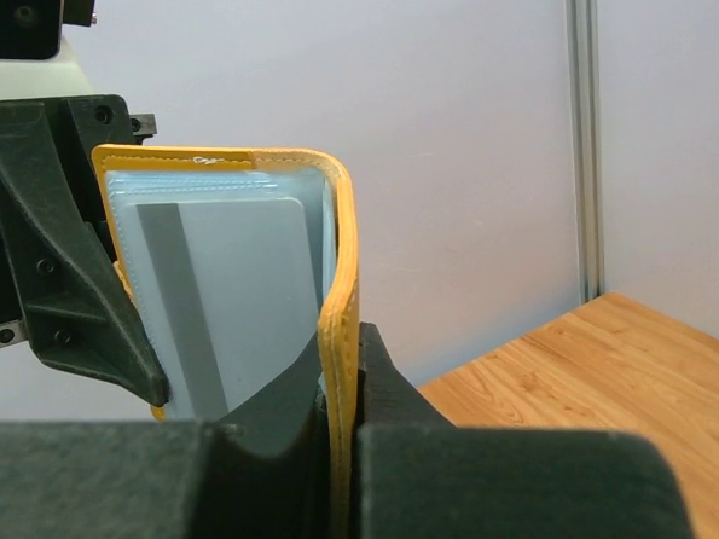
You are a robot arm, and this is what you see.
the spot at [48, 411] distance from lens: 643 mm
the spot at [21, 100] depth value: 191 mm
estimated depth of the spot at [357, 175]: 707 mm
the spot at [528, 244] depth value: 865 mm
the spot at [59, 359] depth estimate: 204 mm
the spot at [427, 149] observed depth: 736 mm
